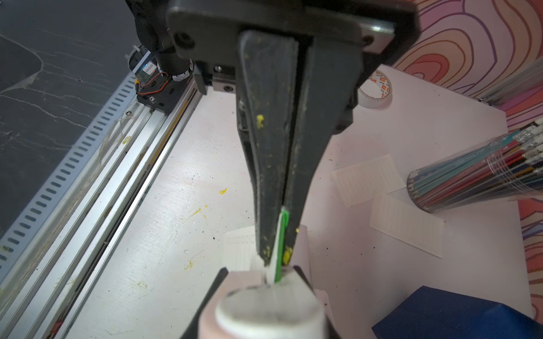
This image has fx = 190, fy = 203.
how far do the fingers have to go forward to get to the lined slip seen at [361, 180]
A. 90 centimetres
B. 49 centimetres
C. 164 centimetres
D. 27 centimetres
D.
Distance from the end of the fingers to the pencil cup, please.
A. 21 centimetres
B. 37 centimetres
B.
Which way, and how far, should the hand shift sideways to be centered on the lined slip seen at [361, 180]?
A. left: 19 centimetres
B. right: 19 centimetres
B.
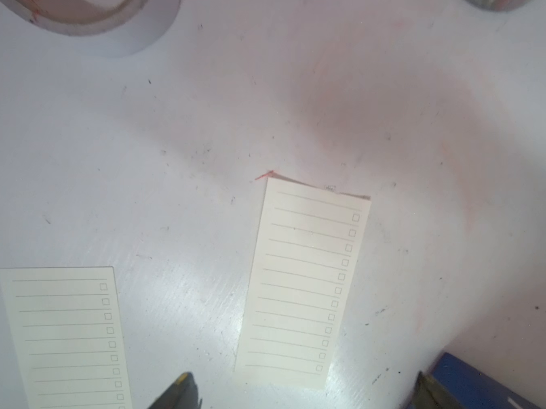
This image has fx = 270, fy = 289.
how far do the fingers have to go forward to get to the lined receipt seen at [62, 303]
A. 42 centimetres
B. 24 centimetres
C. 8 centimetres
D. 14 centimetres
C.
Which way, and how far, should the hand shift sideways to be centered on the lined receipt seen at [62, 303]?
A. left: 16 centimetres
B. right: 16 centimetres
A.
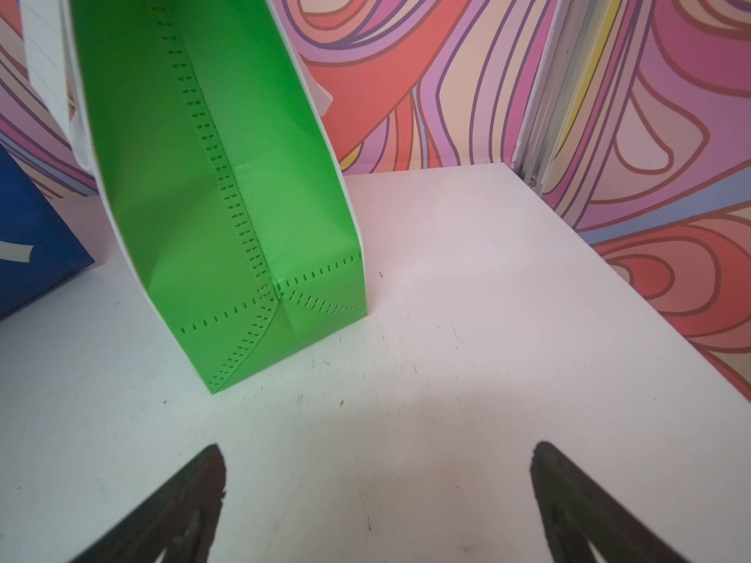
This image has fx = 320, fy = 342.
how far do the fingers have to go forward to get to the green-white bag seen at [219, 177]
A. 4 centimetres
B. 40 centimetres
C. 9 centimetres
D. 19 centimetres
C.
Which way, and how far, should the hand shift sideways to be centered on the green-white bag?
A. right: 8 centimetres
B. left: 8 centimetres
B.
